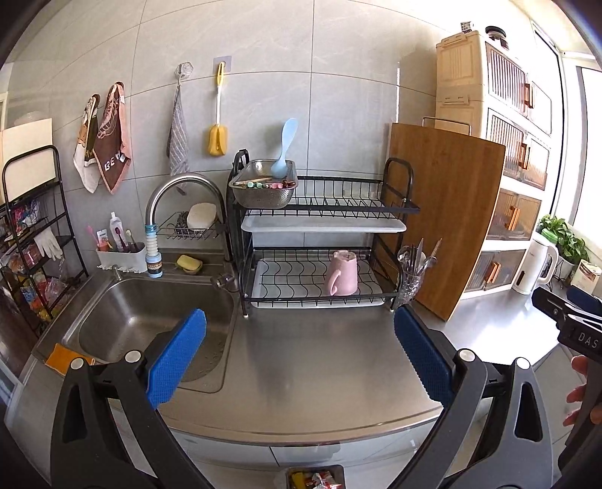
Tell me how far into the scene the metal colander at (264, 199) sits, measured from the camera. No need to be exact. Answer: 38 cm
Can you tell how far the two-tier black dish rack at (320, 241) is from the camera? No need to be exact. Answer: 77 cm
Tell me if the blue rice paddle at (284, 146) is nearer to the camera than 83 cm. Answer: yes
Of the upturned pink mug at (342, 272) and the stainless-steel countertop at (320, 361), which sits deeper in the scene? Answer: the upturned pink mug
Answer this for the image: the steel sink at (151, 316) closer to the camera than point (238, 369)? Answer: no
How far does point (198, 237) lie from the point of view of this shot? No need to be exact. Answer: 57 cm
